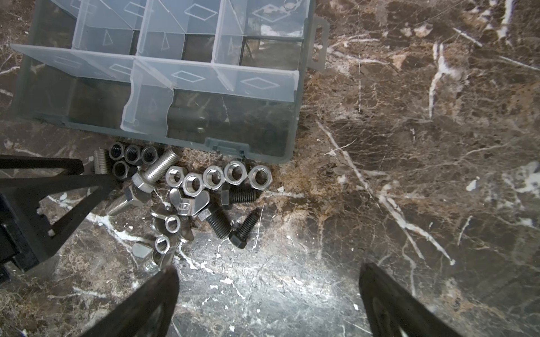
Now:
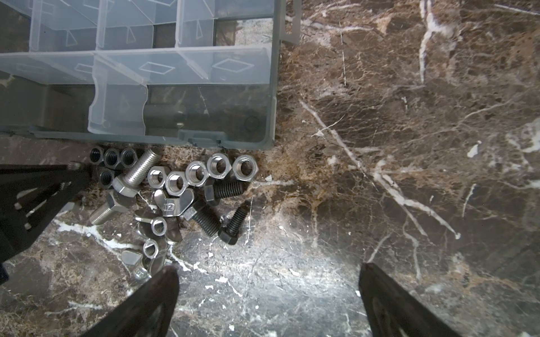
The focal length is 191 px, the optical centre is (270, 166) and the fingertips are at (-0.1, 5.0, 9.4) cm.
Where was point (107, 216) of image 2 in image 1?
[122, 208]
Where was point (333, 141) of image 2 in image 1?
[344, 162]
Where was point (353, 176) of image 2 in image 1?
[360, 196]
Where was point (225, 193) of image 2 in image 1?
[239, 199]
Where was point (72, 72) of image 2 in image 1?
[106, 69]
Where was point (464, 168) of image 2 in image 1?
[462, 200]
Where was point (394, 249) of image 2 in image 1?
[393, 268]
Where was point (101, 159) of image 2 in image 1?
[122, 155]
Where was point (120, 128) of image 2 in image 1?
[147, 127]
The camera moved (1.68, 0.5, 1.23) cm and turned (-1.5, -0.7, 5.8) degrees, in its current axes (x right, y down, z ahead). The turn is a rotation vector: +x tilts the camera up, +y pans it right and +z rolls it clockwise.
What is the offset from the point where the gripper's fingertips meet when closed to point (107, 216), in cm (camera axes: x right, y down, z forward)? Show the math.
Same point in image 1: (122, 208)
Lens distortion: small
Without the rotation = (122, 208) rotated by (1.5, 0.7, -5.8) degrees = (131, 217)
Shift in x = 131 − 107 = 24 px
Pixels from centre = 131 − 270 = -139 px
Depth = (focal length × move right − pixels from centre × move ahead) ÷ shift = (191 × 1.68 − (-139) × 1.23) ÷ 24 = (320.88 − (-170.97)) ÷ 24 = 491.85 ÷ 24 = 20.5 cm
Right of the camera ≈ -17.6 cm
Down from the camera ≈ 5.1 cm
From the fingertips = (right, down, depth) − fingertips = (-17.6, 5.1, 20.5) − (-0.1, 5.0, 9.4) = (-17.5, 0.1, 11.1) cm
Would closing now pinch that exact spot? no
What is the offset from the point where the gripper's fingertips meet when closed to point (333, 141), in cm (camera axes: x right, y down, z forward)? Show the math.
Same point in image 1: (344, 162)
Lens distortion: small
Without the rotation = (344, 162) rotated by (1.5, 0.7, -5.8) degrees = (346, 149)
Shift in x = 346 − 333 = 13 px
Pixels from centre = 346 − 270 = 76 px
Depth = (focal length × move right − pixels from centre × move ahead) ÷ shift = (191 × 1.68 − 76 × 1.23) ÷ 13 = (320.88 − 93.48) ÷ 13 = 227.4 ÷ 13 = 17.5 cm
Right of the camera = (x − centre x) × depth ÷ focal length = (333 − 270) × 17.5 ÷ 191 = 5.8 cm
Down from the camera = (y − centre y) × depth ÷ focal length = (141 − 166) × 17.5 ÷ 191 = -2.3 cm
From the fingertips = (right, down, depth) − fingertips = (5.8, -2.3, 17.5) − (-0.1, 5.0, 9.4) = (5.9, -7.3, 8.1) cm
Would closing now pinch that exact spot? no
